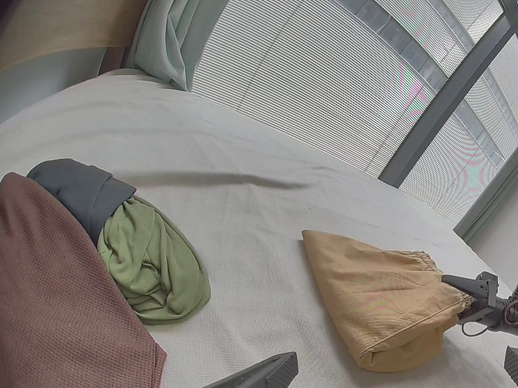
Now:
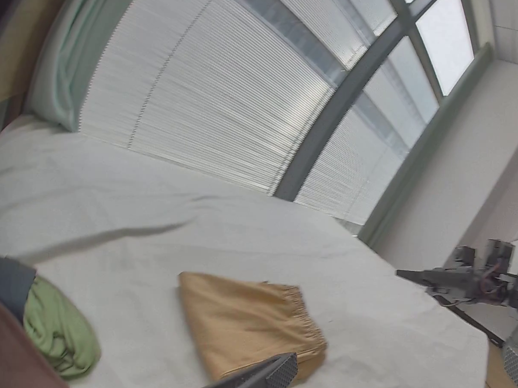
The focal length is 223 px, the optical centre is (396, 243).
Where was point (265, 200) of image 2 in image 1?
[375, 182]
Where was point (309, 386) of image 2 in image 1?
[438, 373]
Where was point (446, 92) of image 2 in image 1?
out of view
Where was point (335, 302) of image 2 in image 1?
hidden
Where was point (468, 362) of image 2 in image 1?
out of view
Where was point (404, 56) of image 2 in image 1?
[513, 53]
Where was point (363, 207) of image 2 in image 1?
[461, 204]
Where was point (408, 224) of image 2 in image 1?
[503, 229]
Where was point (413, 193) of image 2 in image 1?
[512, 196]
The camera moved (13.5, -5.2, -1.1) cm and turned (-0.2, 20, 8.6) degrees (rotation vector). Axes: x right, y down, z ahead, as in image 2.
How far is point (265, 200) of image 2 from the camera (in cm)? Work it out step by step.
Match in image 1: (375, 182)
Lens distortion: too large to triangulate
Depth by eye ≈ 108.3 cm
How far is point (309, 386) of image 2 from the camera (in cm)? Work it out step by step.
Match in image 1: (438, 373)
Lens distortion: too large to triangulate
Depth by eye ≈ 33.1 cm
